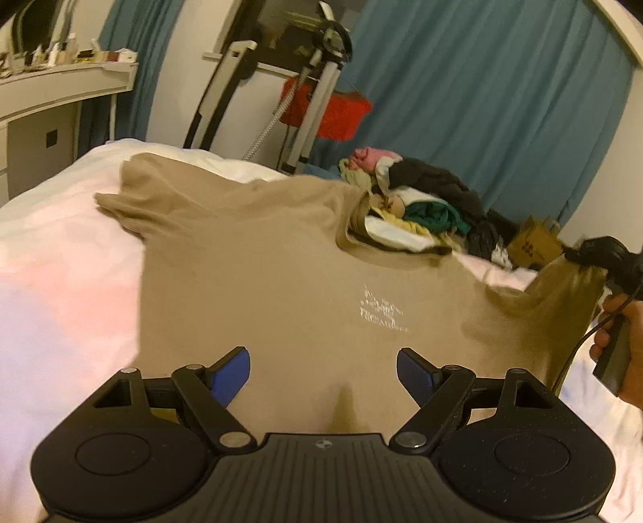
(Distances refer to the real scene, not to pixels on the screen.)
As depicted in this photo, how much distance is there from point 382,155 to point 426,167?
0.695ft

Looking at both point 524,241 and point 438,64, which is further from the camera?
point 524,241

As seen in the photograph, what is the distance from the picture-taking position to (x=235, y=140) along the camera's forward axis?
1.427 meters

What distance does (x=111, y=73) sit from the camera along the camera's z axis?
82.8cm

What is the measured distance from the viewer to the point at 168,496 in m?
0.040

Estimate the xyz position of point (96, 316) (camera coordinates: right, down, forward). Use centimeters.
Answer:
(-19.5, 3.0, 20.0)

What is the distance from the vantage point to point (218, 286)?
10.57 inches

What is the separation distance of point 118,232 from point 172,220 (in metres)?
0.066

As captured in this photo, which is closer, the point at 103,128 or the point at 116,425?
the point at 116,425

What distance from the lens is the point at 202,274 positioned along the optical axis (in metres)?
0.273

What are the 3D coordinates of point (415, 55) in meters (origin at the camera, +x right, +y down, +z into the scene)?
(0.430, -1.077, 1.084)

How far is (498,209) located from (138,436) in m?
1.867

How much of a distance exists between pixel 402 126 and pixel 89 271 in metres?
1.468

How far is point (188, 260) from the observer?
10.98 inches

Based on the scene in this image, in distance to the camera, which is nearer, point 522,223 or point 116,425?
point 116,425

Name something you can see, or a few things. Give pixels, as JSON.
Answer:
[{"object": "tan cotton T-shirt", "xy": [261, 281]}, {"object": "white bed", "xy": [60, 257]}]

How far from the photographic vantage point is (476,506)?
0.124 ft

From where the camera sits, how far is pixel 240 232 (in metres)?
0.337
